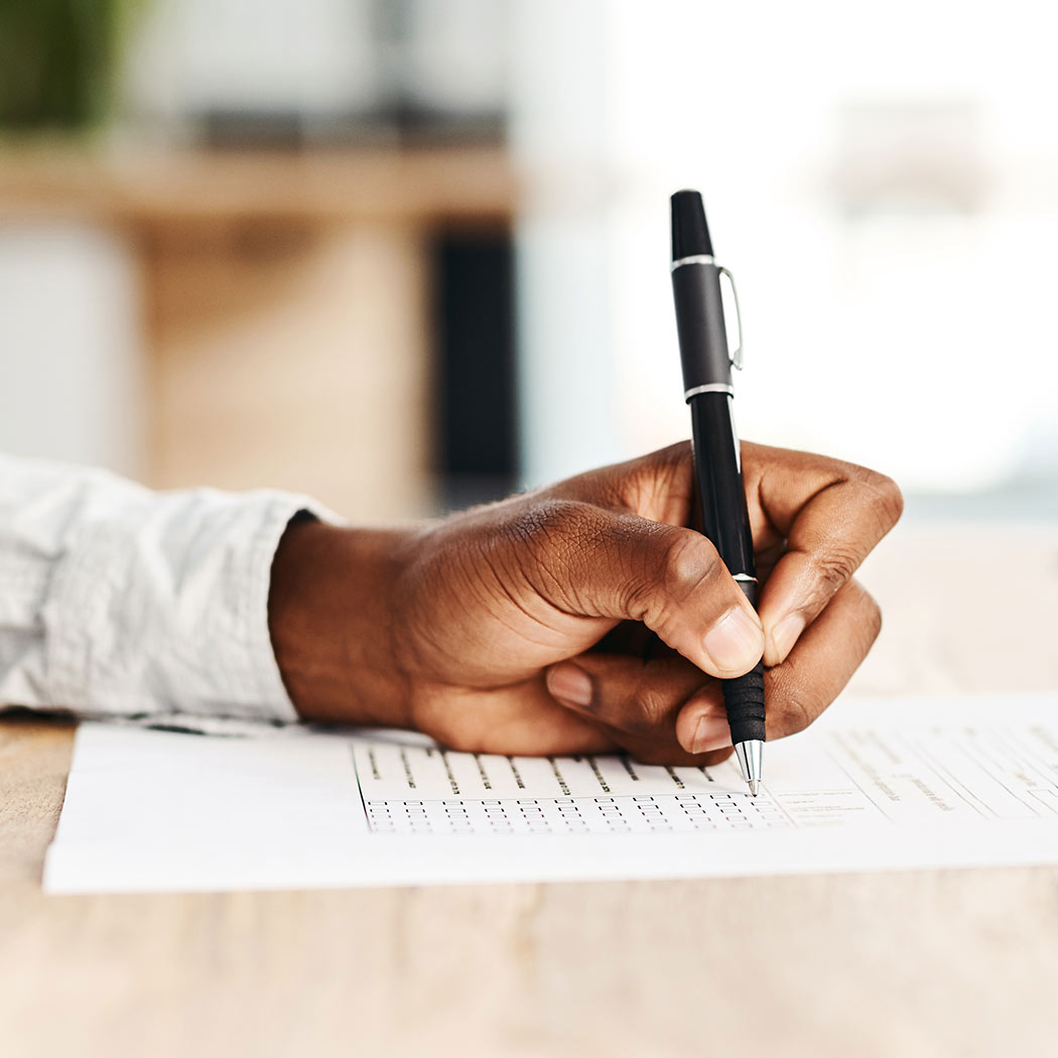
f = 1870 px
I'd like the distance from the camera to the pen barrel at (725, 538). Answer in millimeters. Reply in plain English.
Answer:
The pen barrel at (725, 538) has a depth from the camera of 409mm.
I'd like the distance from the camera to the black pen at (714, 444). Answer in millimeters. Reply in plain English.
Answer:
The black pen at (714, 444) has a depth from the camera of 416mm.
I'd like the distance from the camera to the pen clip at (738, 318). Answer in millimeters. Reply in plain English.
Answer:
The pen clip at (738, 318) has a depth from the camera of 437mm.
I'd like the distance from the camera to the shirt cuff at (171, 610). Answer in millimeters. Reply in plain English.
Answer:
The shirt cuff at (171, 610) has a depth from the camera of 455mm.
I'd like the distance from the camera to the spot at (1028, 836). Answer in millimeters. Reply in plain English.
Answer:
The spot at (1028, 836) has a depth from the camera of 366mm.
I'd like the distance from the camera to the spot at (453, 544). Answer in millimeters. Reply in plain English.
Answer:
The spot at (453, 544) has a depth from the camera of 425mm.
